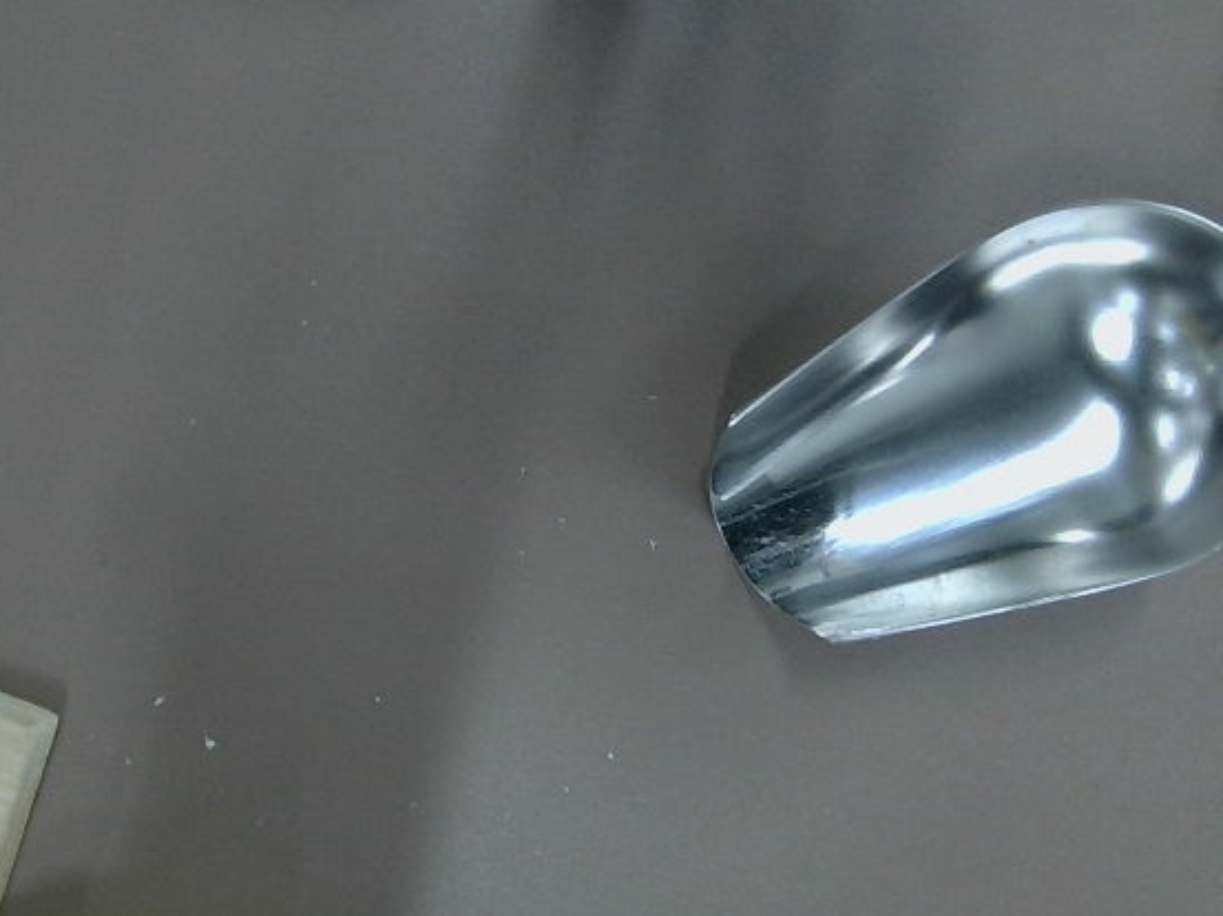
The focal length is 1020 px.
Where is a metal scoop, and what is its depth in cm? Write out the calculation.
Position in the image: (1005, 445)
Edges: (945, 265), (1017, 605)
Size in the image = sqrt((1017 - 945)^2 + (605 - 265)^2) = 348 px
Physical size: about 9.6 cm
Distance = focal length * physical size / size in the image = 1020 * 9.6 / 348 = 28.1 cm
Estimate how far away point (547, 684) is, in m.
0.299
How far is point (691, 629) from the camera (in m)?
0.298
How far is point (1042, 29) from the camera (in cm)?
29.4
